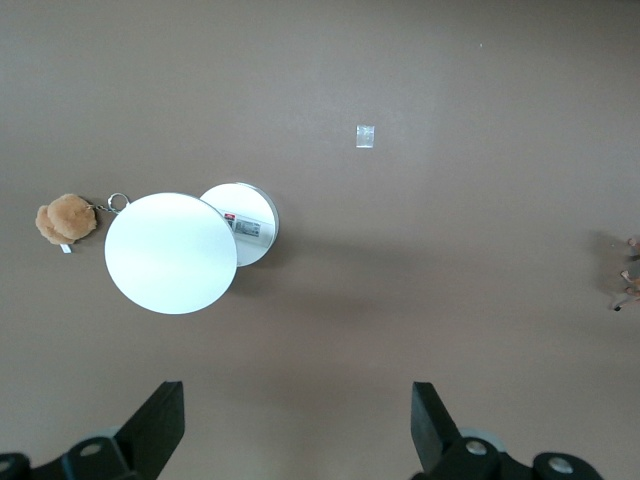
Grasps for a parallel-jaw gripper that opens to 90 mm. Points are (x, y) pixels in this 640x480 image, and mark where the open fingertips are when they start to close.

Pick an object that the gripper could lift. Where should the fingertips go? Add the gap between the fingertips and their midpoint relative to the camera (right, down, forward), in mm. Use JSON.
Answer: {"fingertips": [[55, 190], [86, 248]], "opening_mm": 90, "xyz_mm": [-362, -35, 552]}

